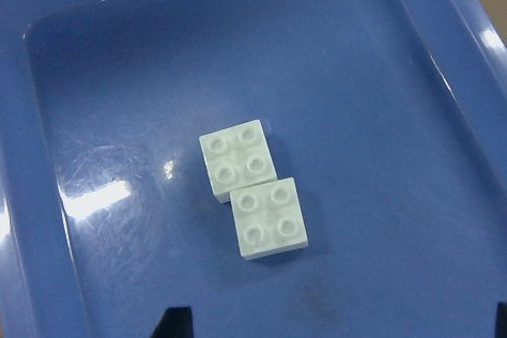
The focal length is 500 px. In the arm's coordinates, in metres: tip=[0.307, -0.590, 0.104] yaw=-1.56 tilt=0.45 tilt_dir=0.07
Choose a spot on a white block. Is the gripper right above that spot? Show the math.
White block: pixel (267, 216)
Going straight down, the gripper lands at: (335, 314)
Offset right in the image ≈ -0.033 m
Offset up in the image ≈ 0.047 m
Image right, in the arm's axes = (cos(yaw), sin(yaw)) = (cos(-1.56), sin(-1.56)) = (0.011, -1.000)
Image up, in the arm's axes = (-sin(yaw), cos(yaw)) = (1.000, 0.011)
Move = offset right × image right + offset up × image up = -0.033 × (0.011, -1.000) + 0.047 × (1.000, 0.011) = (0.047, 0.034) m
Goal = tip + move = (0.307, -0.590) + (0.047, 0.034) = (0.354, -0.556) m
Length of the move = √(0.047² + 0.034²) = 0.058 m
Lined up (within 0.02 m)? 0.058 ≥ 0.02, so no
